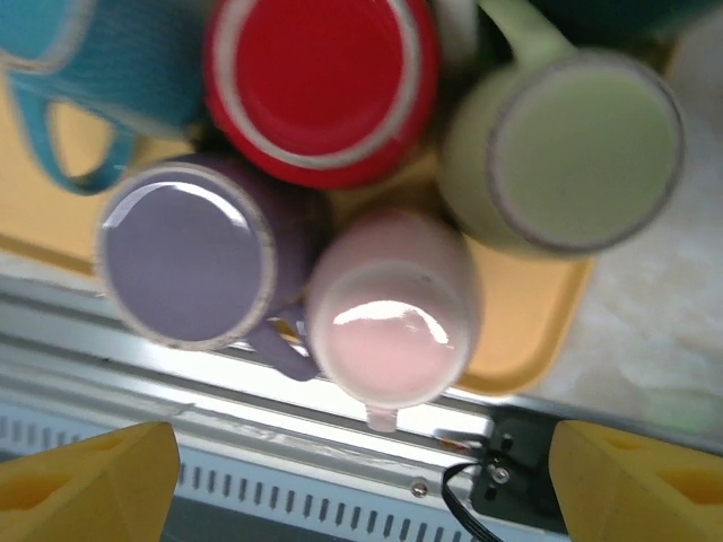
If I nudge the crowding red mug at [322, 85] away from the blue mug at [121, 59], which way does it travel in the photo, right or left? Right
In standard image pixel coordinates, would the check x(the crowding red mug at [322, 85]) > x(the blue mug at [121, 59]) pass? Yes
